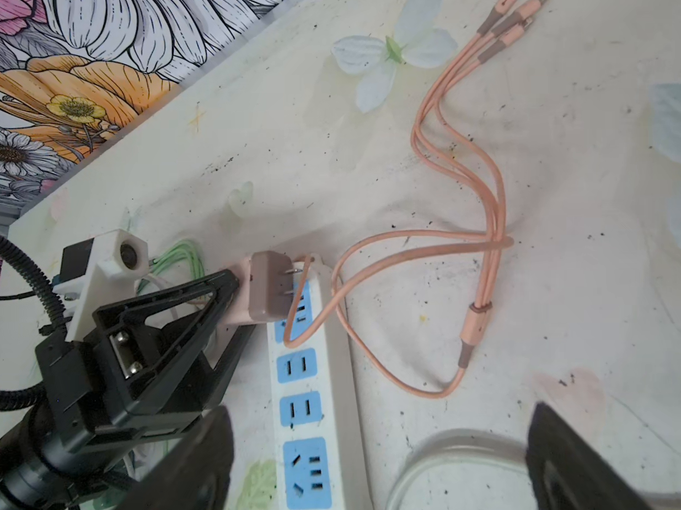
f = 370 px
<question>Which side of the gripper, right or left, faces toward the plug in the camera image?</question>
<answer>left</answer>
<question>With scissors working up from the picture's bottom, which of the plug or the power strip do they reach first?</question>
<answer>the power strip</answer>
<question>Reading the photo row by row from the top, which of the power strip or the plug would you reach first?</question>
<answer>the plug</answer>
